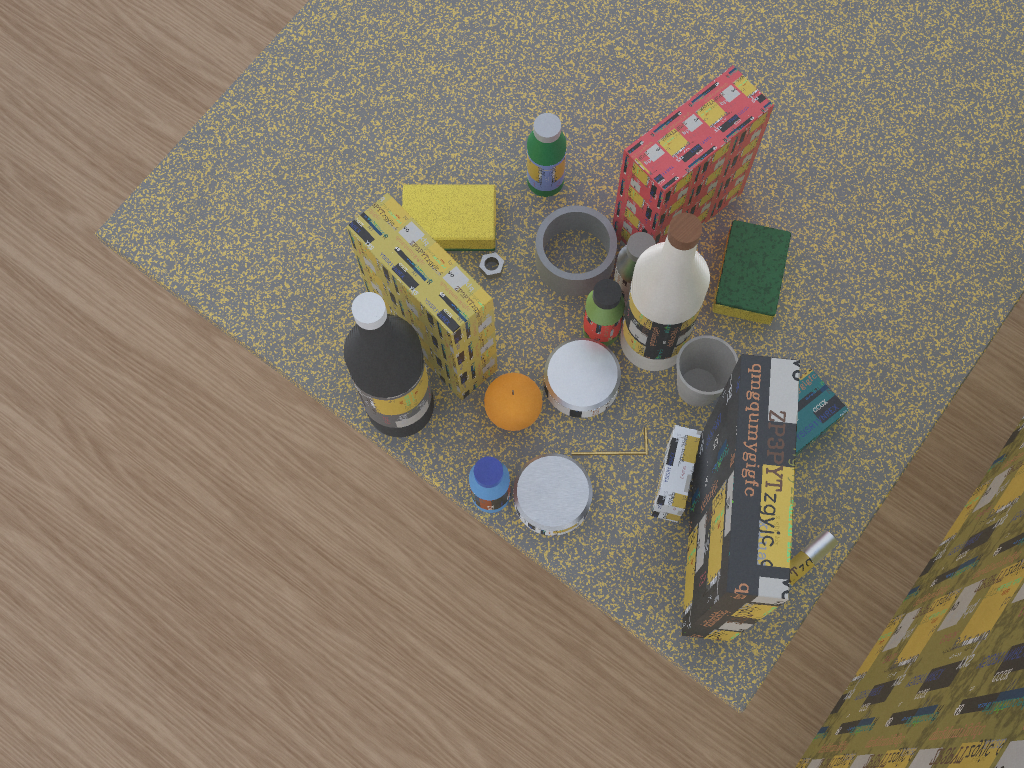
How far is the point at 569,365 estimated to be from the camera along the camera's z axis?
54.64 inches

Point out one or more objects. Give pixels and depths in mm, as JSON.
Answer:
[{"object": "box", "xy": [743, 501], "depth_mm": 1056}]

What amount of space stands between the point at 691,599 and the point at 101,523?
48.76 inches

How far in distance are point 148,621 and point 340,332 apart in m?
0.896

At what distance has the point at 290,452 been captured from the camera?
2.181 metres

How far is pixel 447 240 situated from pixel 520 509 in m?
0.324

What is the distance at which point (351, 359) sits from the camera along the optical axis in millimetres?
1217

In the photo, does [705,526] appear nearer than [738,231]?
Yes

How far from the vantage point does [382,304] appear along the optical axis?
1.127m

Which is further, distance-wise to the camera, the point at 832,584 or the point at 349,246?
the point at 832,584

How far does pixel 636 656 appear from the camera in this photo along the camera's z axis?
6.792 feet

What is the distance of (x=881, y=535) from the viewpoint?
83.73 inches

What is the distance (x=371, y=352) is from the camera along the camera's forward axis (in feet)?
3.896

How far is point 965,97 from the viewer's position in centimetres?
152.3

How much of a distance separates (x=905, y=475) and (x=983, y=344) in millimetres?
770

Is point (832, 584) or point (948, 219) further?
point (832, 584)

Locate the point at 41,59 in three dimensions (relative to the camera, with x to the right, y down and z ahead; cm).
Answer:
(-90.4, -62.3, 242.3)

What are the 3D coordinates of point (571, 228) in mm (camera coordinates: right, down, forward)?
(69, -182, 1473)
